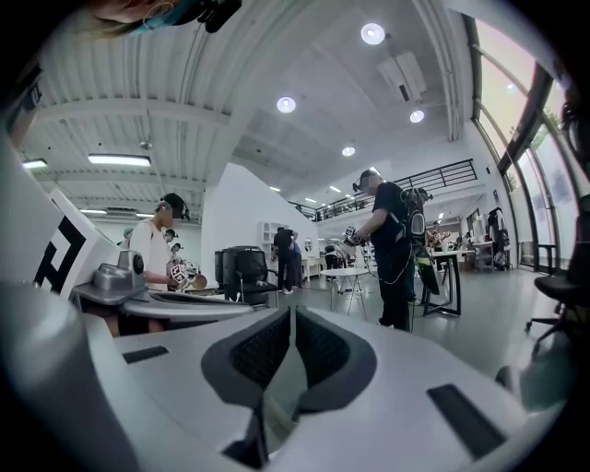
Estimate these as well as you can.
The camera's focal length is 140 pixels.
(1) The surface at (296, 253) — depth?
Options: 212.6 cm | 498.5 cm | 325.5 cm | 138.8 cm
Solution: 325.5 cm
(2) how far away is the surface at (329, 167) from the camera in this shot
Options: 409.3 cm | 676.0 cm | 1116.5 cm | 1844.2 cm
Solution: 676.0 cm
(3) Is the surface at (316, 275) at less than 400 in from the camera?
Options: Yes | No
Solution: Yes
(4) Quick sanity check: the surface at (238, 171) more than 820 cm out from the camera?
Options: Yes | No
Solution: No
